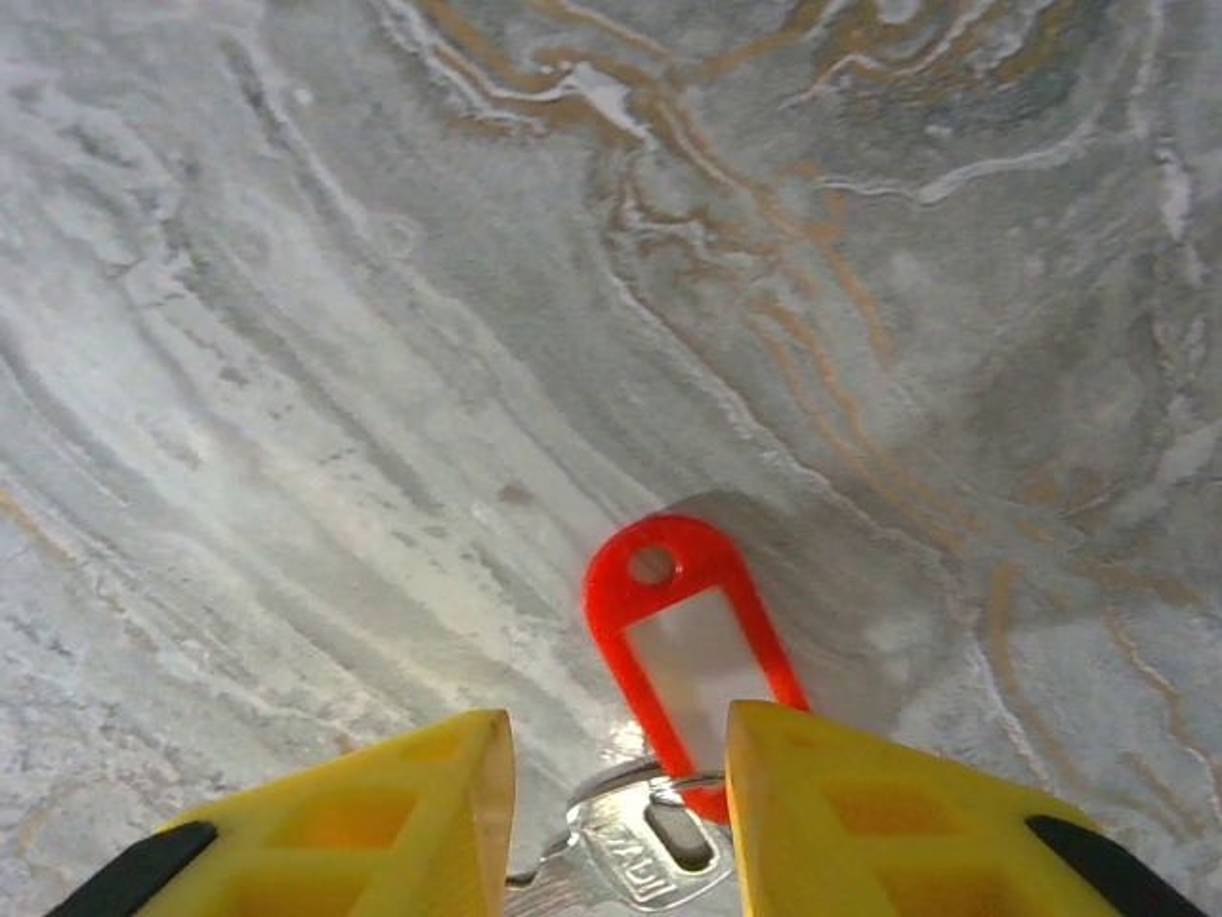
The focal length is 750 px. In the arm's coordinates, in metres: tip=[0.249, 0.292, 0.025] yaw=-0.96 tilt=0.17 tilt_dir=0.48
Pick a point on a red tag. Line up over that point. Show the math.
Red tag: at (684, 640)
Going straight down, the gripper lands at: (619, 699)
Gap right in the image: about 0.009 m
Gap up in the image: about 0.010 m
Image right, in the arm's axes = (cos(yaw), sin(yaw)) = (cos(-0.96), sin(-0.96)) = (0.574, -0.819)
Image up, in the arm's axes = (-sin(yaw), cos(yaw)) = (0.819, 0.574)
Move = gap right * image right + gap up * image up = 0.009 * (0.574, -0.819) + 0.010 * (0.819, 0.574) = (0.013, -0.002) m
Goal = tip + move = (0.249, 0.292) + (0.013, -0.002) = (0.262, 0.290) m
Length of the move = sqrt(0.013^2 + (-0.002)^2) = 0.013 m
Lined up before moving (within 0.02 m)? 0.013 < 0.02, so yes
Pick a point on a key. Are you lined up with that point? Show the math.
Key: at (640, 854)
Going straight down, the gripper lands at: (619, 699)
Gap right in the image: about 0.002 m
Gap up in the image: about -0.028 m
Image right, in the arm's axes = (cos(yaw), sin(yaw)) = (cos(-0.96), sin(-0.96)) = (0.574, -0.819)
Image up, in the arm's axes = (-sin(yaw), cos(yaw)) = (0.819, 0.574)
Move = gap right * image right + gap up * image up = 0.002 * (0.574, -0.819) + (-0.028) * (0.819, 0.574) = (-0.022, -0.018) m
Goal = tip + move = (0.249, 0.292) + (-0.022, -0.018) = (0.227, 0.274) m
Length of the move = sqrt((-0.022)^2 + (-0.018)^2) = 0.028 m
Lined up (within 0.02 m)? 0.028 >= 0.02, so no
